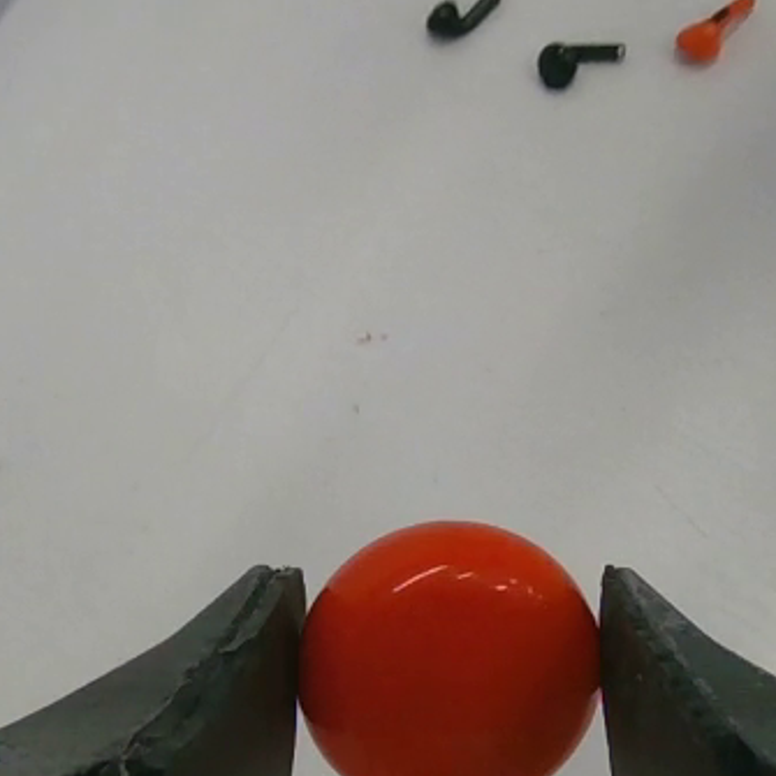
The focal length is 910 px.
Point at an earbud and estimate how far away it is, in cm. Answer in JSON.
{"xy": [700, 42], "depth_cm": 32.7}
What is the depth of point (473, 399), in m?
0.33
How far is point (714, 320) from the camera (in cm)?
31.0
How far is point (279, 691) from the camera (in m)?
0.13
